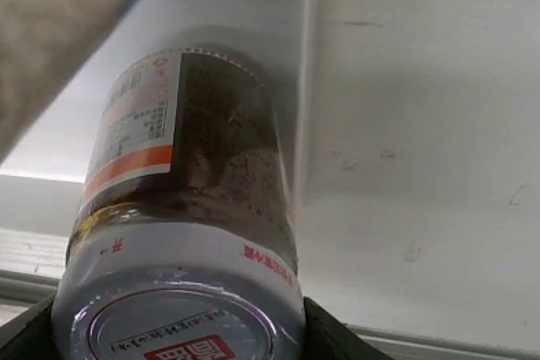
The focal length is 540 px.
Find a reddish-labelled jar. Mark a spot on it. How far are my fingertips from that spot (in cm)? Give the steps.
Where the fingertips would meet: at (182, 308), depth: about 14.9 cm
Reddish-labelled jar: at (184, 172), depth: about 13.0 cm
Forward = object depth - fingertip depth = 13.0 - 14.9 = -1.9 cm
Right of the fingertips: about 0.1 cm
Down from the fingertips: about -3.5 cm
Straight-line distance = sqrt(forward^2 + right^2 + down^2) = sqrt((-1.9)^2 + 0.1^2 + (-3.5)^2) = 4.0 cm
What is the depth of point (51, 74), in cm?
6.9
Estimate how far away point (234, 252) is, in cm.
11.6
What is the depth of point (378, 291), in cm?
25.6
